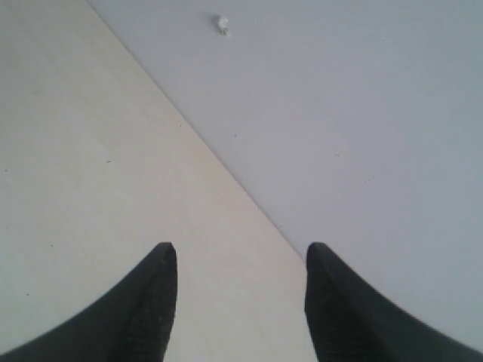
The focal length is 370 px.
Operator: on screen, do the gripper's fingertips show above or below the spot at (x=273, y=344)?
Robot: above
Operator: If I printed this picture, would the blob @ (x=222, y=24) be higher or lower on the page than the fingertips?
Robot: higher
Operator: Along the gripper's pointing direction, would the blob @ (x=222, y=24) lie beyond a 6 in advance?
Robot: yes
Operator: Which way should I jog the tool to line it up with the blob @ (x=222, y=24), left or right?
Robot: left
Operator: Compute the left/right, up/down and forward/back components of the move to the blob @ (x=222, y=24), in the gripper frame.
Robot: 0.6 in left / 2.9 in up / 11.9 in forward
